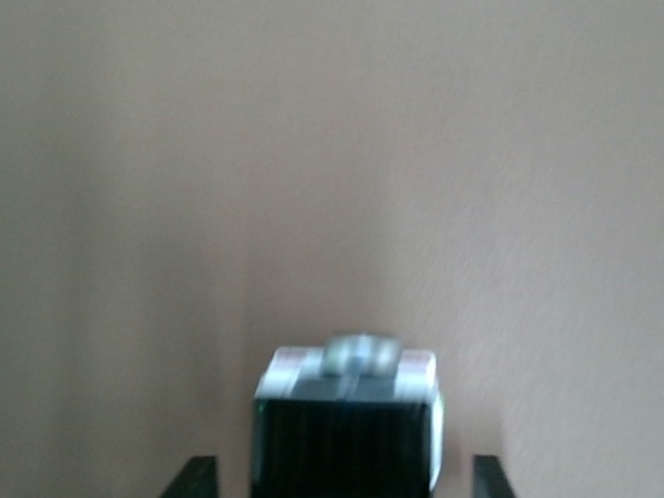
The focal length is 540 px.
which of the spot at pixel [360, 50] and the spot at pixel [369, 357] does the camera see from farther away
Answer: the spot at pixel [360, 50]
Estimate depth: the spot at pixel [418, 228]. (in cm)
Answer: 16.8 cm
Range to the spot at pixel [536, 180], in cm?
Answer: 16.7 cm
I'd like the distance from the camera to the spot at pixel [648, 476]. (in cm)
Answer: 15.1 cm
Let me know the depth of the spot at pixel [337, 497]. (in cm)
Answer: 12.6 cm
Let me know the depth of the spot at pixel [108, 137]. (in cm)
Answer: 18.2 cm
Measure how far the spot at pixel [360, 50] and the spot at pixel [369, 357] are from each other. (in cm)
Answer: 10.1 cm
